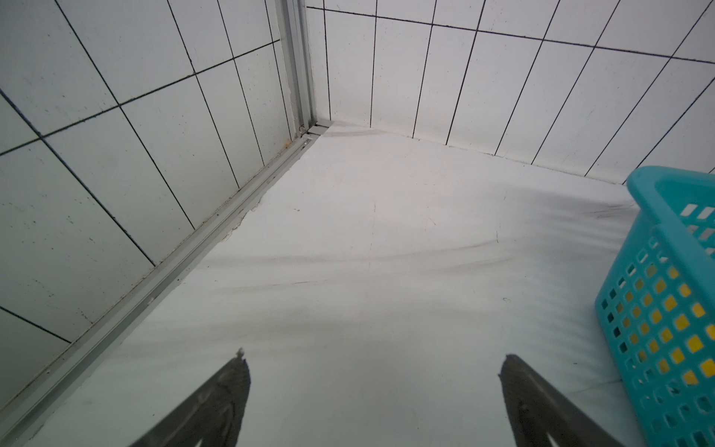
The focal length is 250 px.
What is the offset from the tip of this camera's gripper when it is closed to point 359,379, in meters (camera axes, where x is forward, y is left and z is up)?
(0.069, 0.005, -0.045)

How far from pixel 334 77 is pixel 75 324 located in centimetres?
41.7

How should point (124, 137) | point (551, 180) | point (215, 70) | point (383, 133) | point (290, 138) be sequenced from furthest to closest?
point (290, 138) → point (383, 133) → point (551, 180) → point (215, 70) → point (124, 137)

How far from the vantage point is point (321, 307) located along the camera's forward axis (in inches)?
7.70

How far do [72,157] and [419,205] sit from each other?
305mm

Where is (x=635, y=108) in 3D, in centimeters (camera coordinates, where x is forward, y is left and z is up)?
(31.4, -33.6, 13.6)

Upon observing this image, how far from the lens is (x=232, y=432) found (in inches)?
3.38

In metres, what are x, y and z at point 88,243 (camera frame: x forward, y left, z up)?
(0.222, 0.247, -0.016)

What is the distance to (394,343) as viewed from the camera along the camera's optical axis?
0.181m

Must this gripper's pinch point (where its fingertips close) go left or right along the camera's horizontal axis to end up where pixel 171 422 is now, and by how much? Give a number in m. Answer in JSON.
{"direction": "left", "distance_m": 0.051}

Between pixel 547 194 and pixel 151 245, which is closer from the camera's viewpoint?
pixel 151 245

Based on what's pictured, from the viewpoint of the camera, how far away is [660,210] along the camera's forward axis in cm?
14.1

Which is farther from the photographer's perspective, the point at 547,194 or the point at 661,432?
the point at 547,194

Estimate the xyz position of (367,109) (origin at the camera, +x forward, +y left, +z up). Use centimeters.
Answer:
(42.5, -0.1, 18.2)

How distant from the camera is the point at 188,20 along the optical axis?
249 millimetres

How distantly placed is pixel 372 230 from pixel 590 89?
329 millimetres

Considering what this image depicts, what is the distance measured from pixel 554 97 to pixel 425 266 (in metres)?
0.297

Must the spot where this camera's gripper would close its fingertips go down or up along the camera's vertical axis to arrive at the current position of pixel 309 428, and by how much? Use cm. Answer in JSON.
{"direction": "down", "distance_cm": 6.1}

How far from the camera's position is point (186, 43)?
0.827ft

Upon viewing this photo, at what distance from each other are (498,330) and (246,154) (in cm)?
36.7

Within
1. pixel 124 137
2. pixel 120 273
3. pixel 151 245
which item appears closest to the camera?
pixel 124 137

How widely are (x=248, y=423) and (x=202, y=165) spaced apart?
26.9cm

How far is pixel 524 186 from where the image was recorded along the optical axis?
32.1 cm

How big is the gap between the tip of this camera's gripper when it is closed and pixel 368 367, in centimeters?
8.4

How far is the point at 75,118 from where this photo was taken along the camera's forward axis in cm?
19.1

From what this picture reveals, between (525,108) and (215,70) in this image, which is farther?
(525,108)

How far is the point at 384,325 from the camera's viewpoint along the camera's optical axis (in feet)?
0.622
